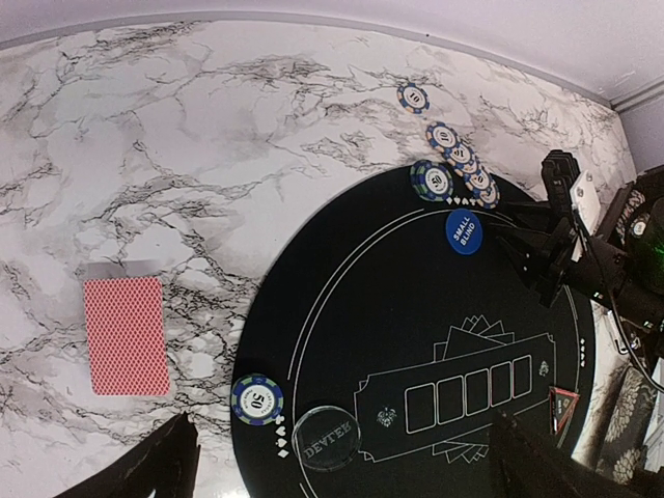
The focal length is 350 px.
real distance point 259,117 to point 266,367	21.9 cm
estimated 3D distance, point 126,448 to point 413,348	27.2 cm
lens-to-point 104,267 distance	24.0 cm
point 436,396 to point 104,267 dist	32.1 cm
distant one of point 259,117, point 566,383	point 566,383
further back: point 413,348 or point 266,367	point 413,348
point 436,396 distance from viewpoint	31.4 cm
